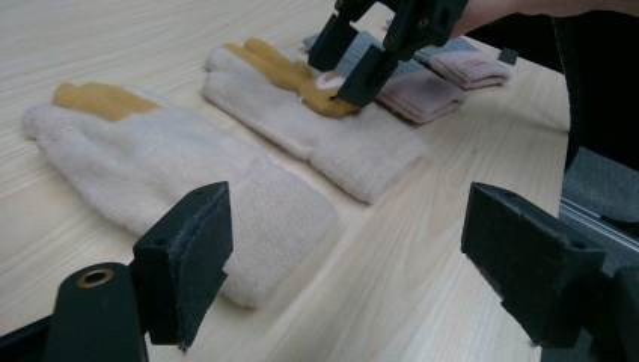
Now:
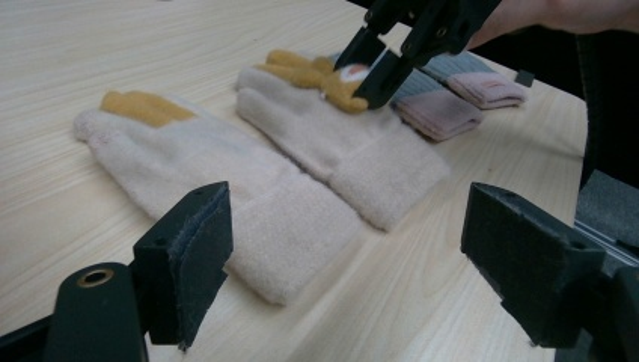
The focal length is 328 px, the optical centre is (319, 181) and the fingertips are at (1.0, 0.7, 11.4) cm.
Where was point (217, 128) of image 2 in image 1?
[182, 120]
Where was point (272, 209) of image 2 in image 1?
[241, 204]
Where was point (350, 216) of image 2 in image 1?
[326, 208]
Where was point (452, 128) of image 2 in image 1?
[434, 110]
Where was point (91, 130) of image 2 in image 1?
[41, 127]
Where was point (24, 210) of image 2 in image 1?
out of view
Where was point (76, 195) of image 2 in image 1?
[25, 198]
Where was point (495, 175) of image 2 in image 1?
[479, 157]
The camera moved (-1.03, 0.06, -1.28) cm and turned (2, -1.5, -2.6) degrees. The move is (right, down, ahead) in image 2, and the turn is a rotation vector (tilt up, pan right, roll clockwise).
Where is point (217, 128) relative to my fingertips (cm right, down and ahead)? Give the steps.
Match in image 1: (182, 120)
Lens distortion: small
With the camera's turn undone = (182, 120) rotated by (-2, 1.5, 2.6) degrees = (195, 126)
Disparity in x = 195 − 217 = -22 px
Pixels from centre = 195 − 319 = -124 px
Depth = (focal length × move right − pixels from centre × move ahead) / disparity = (328 × (-1.03) − (-124) × (-1.28)) / (-22) = (-337.84 − 158.72) / (-22) = -496.56 / (-22) = 22.6 cm
Right of the camera = (x − centre x) × depth / focal length = (217 − 319) × 22.6 / 328 = -7.0 cm
Down from the camera = (y − centre y) × depth / focal length = (128 − 181) × 22.6 / 328 = -3.7 cm
Offset = (right, down, depth) − fingertips = (-7.0, -3.7, 22.6) − (1.0, 0.7, 11.4) = (-8.0, -4.4, 11.2) cm
Between the fingers? no
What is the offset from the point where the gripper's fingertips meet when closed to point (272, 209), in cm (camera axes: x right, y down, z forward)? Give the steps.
Match in image 1: (241, 204)
Lens distortion: small
With the camera's turn undone = (241, 204) rotated by (-2, 1.5, 2.6) degrees = (249, 212)
Disparity in x = 249 − 272 = -23 px
Pixels from centre = 249 − 319 = -70 px
Depth = (focal length × move right − pixels from centre × move ahead) / disparity = (328 × (-1.03) − (-70) × (-1.28)) / (-23) = (-337.84 − 89.6) / (-23) = -427.44 / (-23) = 18.6 cm
Right of the camera = (x − centre x) × depth / focal length = (272 − 319) × 18.6 / 328 = -2.7 cm
Down from the camera = (y − centre y) × depth / focal length = (209 − 181) × 18.6 / 328 = 1.6 cm
Offset = (right, down, depth) − fingertips = (-2.7, 1.6, 18.6) − (1.0, 0.7, 11.4) = (-3.7, 0.9, 7.2) cm
Between the fingers? no
